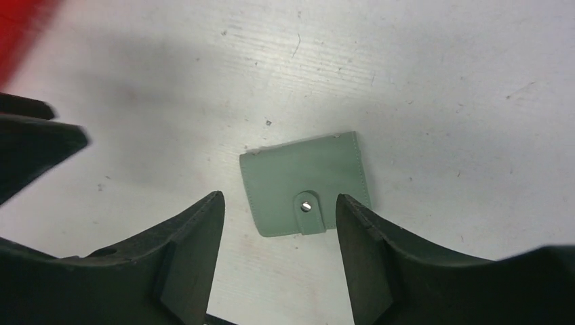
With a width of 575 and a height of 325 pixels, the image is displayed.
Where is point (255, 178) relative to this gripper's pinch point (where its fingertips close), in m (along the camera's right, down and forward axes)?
(-0.024, -0.004, 0.113)

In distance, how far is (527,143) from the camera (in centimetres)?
22.7

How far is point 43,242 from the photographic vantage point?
0.348 m

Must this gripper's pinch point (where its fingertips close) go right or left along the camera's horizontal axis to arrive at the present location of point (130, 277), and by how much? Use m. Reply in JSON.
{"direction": "left", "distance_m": 0.027}

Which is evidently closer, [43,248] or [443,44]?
[443,44]

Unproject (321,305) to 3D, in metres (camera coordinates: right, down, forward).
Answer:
(0.036, 0.144, 0.294)

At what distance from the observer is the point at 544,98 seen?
0.219 meters

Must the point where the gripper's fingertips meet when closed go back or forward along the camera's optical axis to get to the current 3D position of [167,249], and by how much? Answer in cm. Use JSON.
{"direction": "back", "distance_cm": 7.3}

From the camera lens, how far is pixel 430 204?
252 millimetres

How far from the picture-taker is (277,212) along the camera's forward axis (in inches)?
10.43

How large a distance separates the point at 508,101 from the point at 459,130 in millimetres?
40

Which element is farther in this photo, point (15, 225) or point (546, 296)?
point (15, 225)

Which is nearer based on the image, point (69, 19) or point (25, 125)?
point (25, 125)

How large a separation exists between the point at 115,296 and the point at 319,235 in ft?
0.782

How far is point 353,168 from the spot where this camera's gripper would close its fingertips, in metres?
0.122

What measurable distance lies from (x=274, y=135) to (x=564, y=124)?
0.226 meters

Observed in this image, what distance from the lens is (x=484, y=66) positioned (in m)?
0.222

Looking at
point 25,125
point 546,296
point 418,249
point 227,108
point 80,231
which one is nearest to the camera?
point 546,296

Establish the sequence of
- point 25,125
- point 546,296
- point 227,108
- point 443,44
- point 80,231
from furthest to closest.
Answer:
point 80,231, point 227,108, point 443,44, point 25,125, point 546,296

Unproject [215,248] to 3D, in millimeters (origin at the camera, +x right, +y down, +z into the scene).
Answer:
(-30, 37, 126)

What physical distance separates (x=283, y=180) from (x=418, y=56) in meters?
0.149

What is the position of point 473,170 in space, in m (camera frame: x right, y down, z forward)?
(0.154, 0.007, 0.239)

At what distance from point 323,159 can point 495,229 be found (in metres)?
0.157

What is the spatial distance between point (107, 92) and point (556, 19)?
378 mm

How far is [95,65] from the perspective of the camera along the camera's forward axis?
284 millimetres

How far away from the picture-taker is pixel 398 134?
0.245m

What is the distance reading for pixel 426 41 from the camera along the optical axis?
226mm
